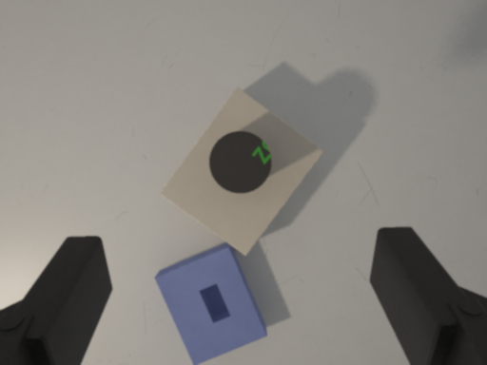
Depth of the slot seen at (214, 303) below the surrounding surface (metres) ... 0.011
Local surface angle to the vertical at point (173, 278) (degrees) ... 90
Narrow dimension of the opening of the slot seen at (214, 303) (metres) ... 0.013
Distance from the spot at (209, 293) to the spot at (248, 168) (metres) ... 0.107
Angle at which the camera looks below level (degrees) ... 86
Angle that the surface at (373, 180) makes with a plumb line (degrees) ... 90
